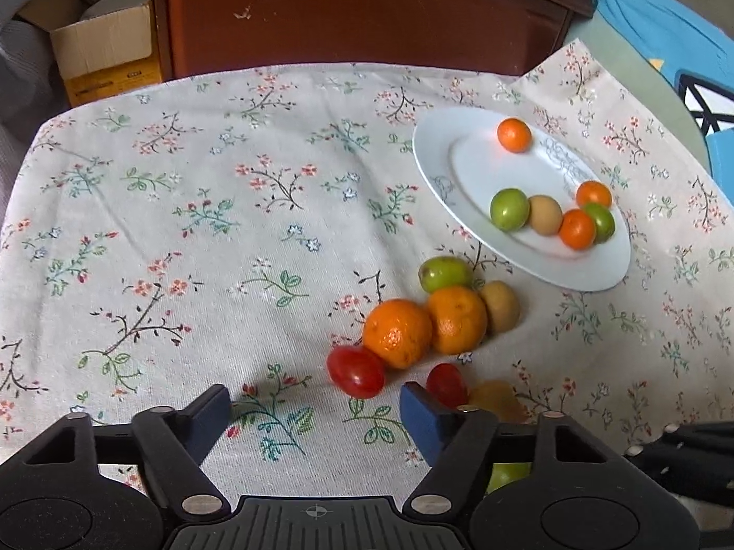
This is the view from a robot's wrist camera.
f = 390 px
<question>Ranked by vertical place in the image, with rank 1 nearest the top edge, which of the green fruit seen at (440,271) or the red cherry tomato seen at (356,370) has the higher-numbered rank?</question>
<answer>the red cherry tomato</answer>
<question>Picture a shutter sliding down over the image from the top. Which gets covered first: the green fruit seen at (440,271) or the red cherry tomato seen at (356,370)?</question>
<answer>the green fruit</answer>
